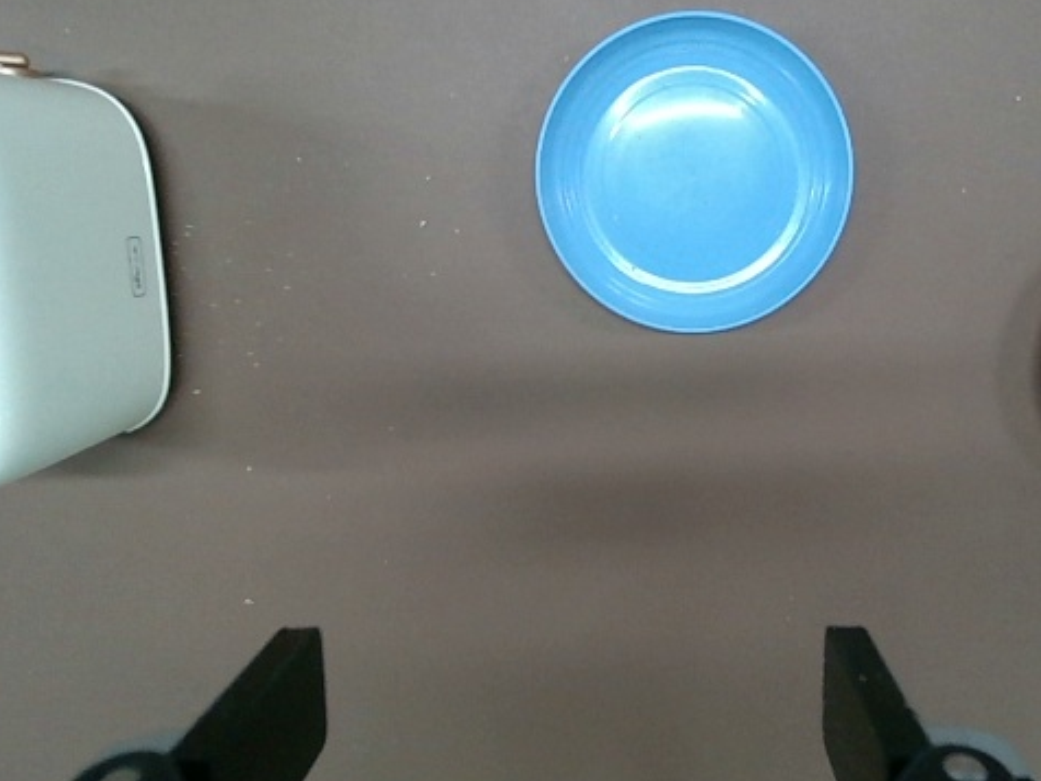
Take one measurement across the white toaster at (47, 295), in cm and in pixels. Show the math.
True size: about 22.1 cm
Opposite edges: (47, 77), (47, 464)
Size in pixels = 464 - 77 = 387 px
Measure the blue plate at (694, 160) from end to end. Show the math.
True size: about 19.8 cm
Opposite edges: (623, 315), (766, 30)
Size in pixels = sqrt((766 - 623)^2 + (315 - 30)^2) = 319 px
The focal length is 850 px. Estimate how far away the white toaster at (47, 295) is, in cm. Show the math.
Distance = focal length * true size / size in pixels = 850 * 22.1 / 387 = 48.5 cm
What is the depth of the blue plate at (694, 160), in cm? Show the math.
Distance = focal length * true size / size in pixels = 850 * 19.8 / 319 = 52.8 cm
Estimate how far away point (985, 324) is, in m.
0.564
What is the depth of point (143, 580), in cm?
60.8
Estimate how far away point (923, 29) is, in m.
0.534
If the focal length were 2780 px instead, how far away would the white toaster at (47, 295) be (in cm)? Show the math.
Distance = focal length * true size / size in pixels = 2780 * 22.1 / 387 = 158.8 cm
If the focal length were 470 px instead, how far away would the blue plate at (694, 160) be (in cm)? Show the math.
Distance = focal length * true size / size in pixels = 470 * 19.8 / 319 = 29.2 cm
